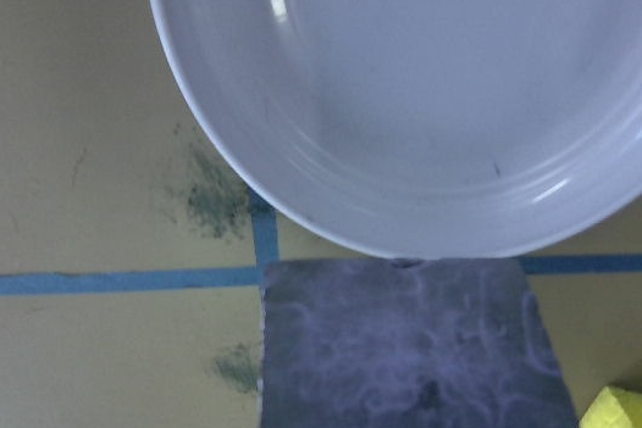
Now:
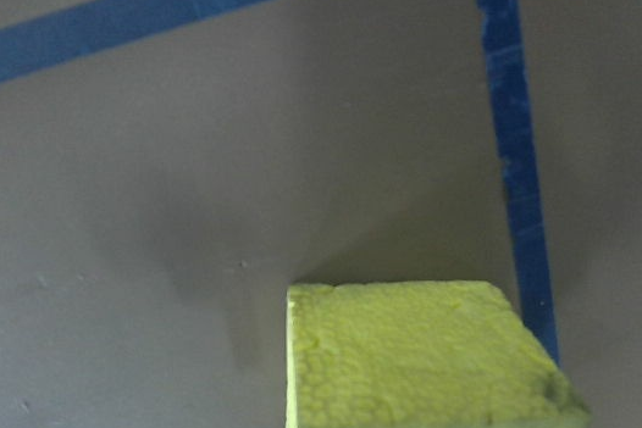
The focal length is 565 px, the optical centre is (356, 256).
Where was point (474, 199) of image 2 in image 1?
out of view
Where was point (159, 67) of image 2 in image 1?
[618, 285]
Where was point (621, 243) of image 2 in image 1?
out of view
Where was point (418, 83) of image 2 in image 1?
out of view
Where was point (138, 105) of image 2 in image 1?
[599, 297]
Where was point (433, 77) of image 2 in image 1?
out of view
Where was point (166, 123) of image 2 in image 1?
[605, 306]
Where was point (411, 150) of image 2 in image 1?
out of view
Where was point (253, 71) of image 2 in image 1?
out of view
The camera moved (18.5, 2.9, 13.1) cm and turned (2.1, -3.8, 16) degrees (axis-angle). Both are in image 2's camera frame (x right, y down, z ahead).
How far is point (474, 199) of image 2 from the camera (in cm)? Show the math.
Match in image 1: out of view, so can't triangulate
Depth ≈ 15.2 cm
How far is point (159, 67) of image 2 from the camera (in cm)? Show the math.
Match in image 1: (618, 285)
Lens distortion: small
Without the rotation = (618, 285) rotated by (-2.1, 3.8, -16) degrees = (665, 226)
Shift in x = 665 − 159 = 506 px
Pixels from centre = 665 − 356 = 309 px
Depth = (focal length × move right − pixels from centre × move ahead) ÷ shift = (565 × 18.5 − 309 × 13.1) ÷ 506 = (10452.5 − 4047.9) ÷ 506 = 6404.6 ÷ 506 = 12.7 cm
